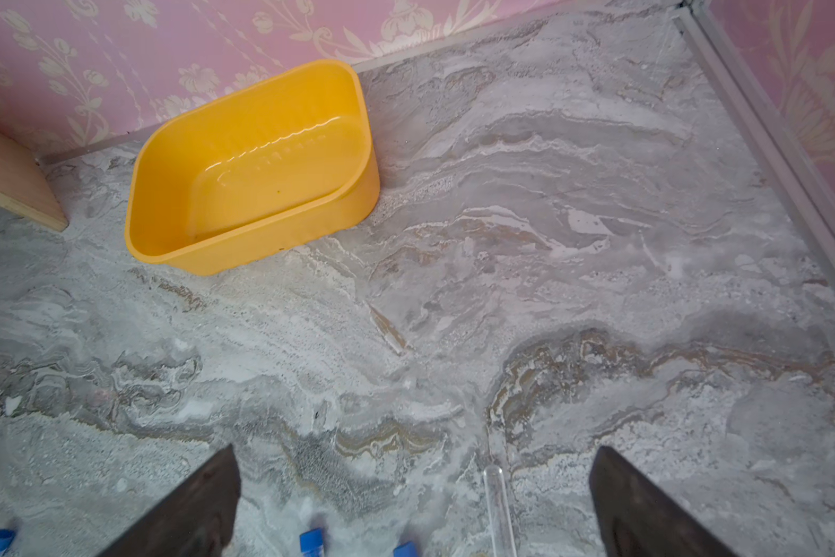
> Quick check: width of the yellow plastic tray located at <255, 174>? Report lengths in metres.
0.169 metres
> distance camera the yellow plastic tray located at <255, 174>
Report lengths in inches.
16.0 inches
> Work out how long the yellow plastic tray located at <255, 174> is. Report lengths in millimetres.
250 millimetres
